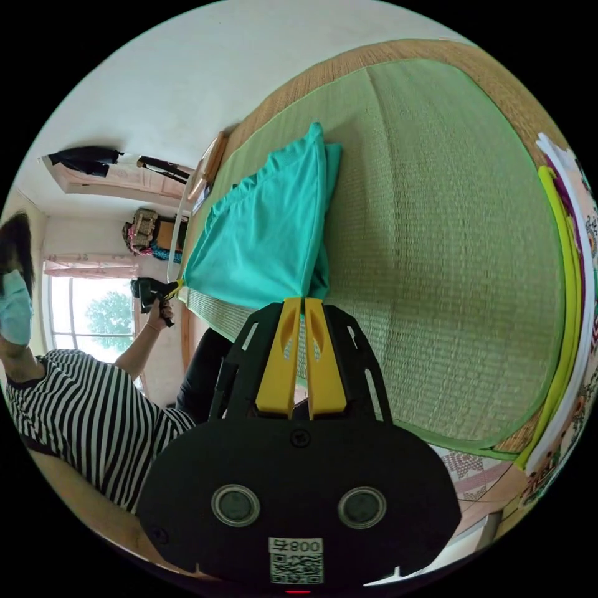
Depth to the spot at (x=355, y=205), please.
Approximately 23.3 centimetres

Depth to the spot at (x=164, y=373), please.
Approximately 291.5 centimetres

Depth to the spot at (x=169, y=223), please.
Approximately 214.3 centimetres

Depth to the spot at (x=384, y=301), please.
Approximately 20.8 centimetres

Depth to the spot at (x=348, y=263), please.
Approximately 24.5 centimetres

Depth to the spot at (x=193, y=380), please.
Approximately 51.8 centimetres

